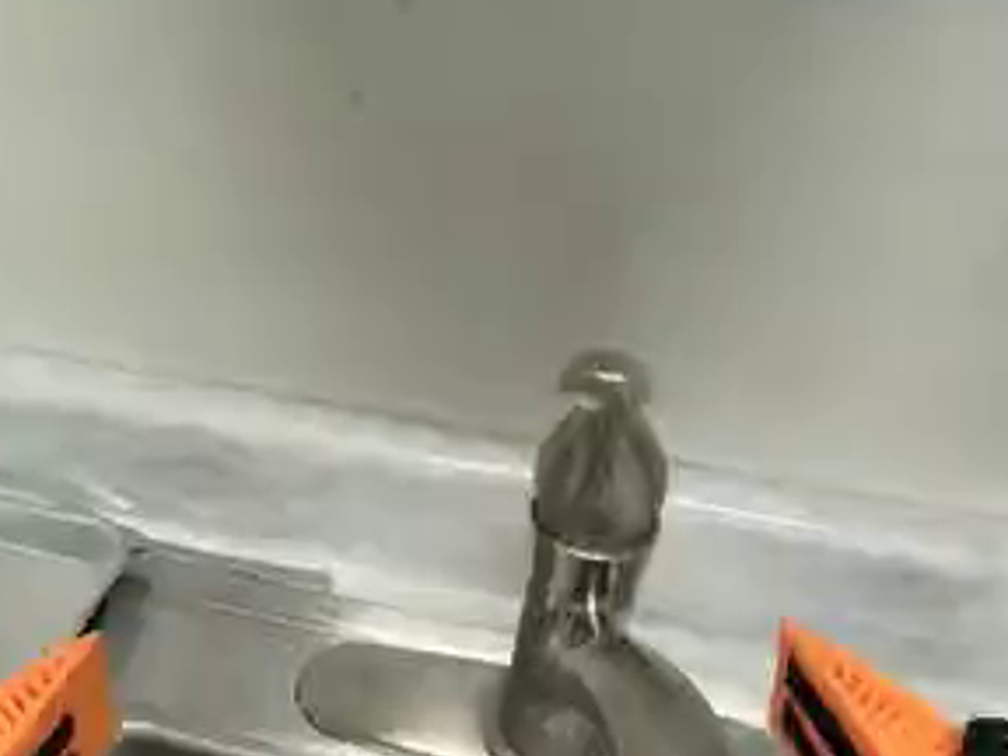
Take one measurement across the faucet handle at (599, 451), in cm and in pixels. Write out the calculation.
Real span ≈ 4.0 cm
Edges: (545, 446), (663, 457)
Apparent span = sqrt((663 - 545)^2 + (457 - 446)^2) = 119 px
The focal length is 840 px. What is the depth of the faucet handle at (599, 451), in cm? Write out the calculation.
Distance from the camera = focal length * real span / apparent span = 840 * 4.0 / 119 = 28.2 cm
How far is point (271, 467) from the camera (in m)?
0.460
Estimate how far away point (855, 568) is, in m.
0.403
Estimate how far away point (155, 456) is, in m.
0.476
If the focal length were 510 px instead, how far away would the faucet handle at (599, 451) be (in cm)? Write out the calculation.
Distance from the camera = focal length * real span / apparent span = 510 * 4.0 / 119 = 17.1 cm
